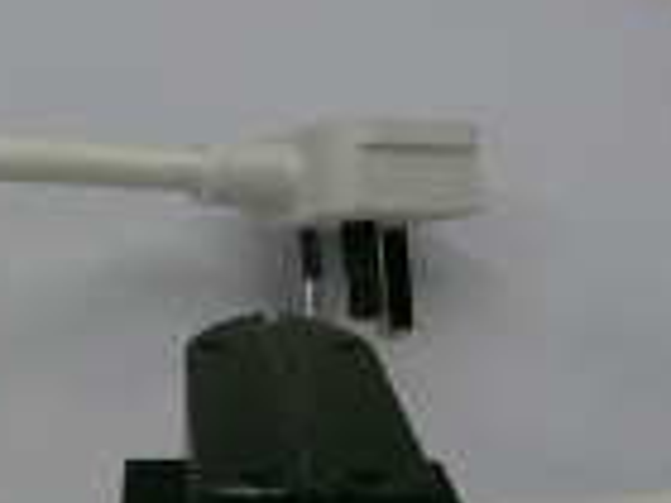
Tell me the distance from the camera to the spot at (45, 299). I need it in cm. Just the number. 19.6
Depth to the spot at (438, 438), please. I need it in cm. Just the number. 18.6
Which has the larger distance to the camera, the spot at (227, 179) or the spot at (534, 251)? spot at (534, 251)
dist the spot at (227, 179) to the spot at (347, 146)? I need it in cm. Just the number. 2.1
What's the distance from my viewpoint to the spot at (347, 146)? I need it in cm. Just the number. 17.7
